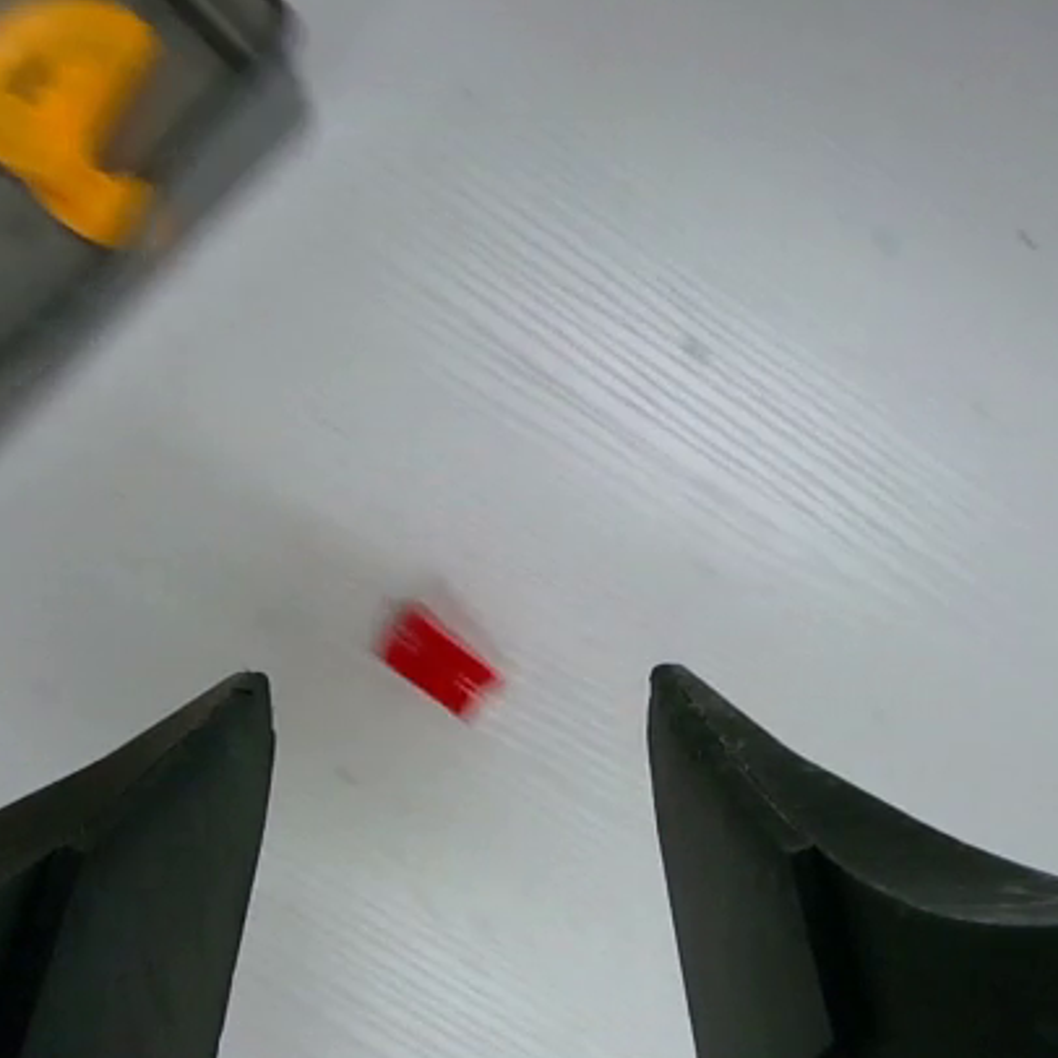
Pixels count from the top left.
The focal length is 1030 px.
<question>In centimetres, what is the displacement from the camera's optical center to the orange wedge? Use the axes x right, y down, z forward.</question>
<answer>(-10.9, -11.2, 25.1)</answer>
